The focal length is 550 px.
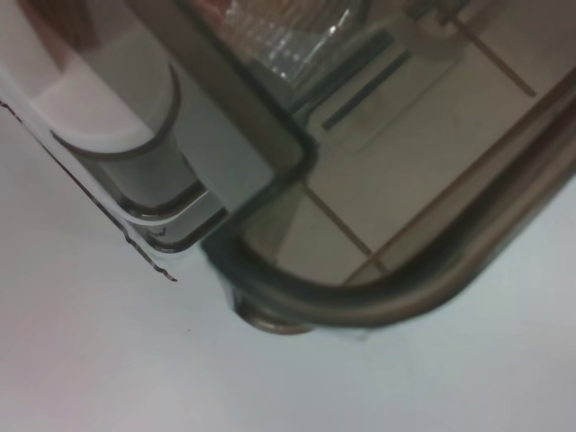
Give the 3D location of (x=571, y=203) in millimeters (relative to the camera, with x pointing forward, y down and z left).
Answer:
(315, -10, -161)

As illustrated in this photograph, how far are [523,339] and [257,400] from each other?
15.1 centimetres

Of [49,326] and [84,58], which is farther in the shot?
[49,326]

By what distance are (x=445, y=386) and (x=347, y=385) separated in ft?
0.178

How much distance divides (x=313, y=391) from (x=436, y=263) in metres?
0.261

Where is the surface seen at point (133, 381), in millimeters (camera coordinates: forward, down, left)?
(298, 85, 82)

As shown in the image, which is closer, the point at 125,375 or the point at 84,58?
the point at 84,58

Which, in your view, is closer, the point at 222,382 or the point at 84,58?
the point at 84,58

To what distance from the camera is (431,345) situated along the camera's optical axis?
1.008 ft

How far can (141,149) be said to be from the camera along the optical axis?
13.7 centimetres

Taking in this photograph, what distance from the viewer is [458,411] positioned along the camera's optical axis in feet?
1.000

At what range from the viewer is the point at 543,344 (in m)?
0.310

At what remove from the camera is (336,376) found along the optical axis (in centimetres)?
30.3

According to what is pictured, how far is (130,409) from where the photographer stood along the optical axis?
29.6 centimetres

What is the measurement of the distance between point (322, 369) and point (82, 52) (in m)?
0.222

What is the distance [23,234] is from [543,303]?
28.9 cm

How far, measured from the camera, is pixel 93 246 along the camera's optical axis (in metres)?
0.302

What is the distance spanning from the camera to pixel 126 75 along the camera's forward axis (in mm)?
128

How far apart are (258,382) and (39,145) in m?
0.177

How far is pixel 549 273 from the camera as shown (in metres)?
0.313

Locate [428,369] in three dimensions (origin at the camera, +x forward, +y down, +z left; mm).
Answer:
(306, 81, -78)
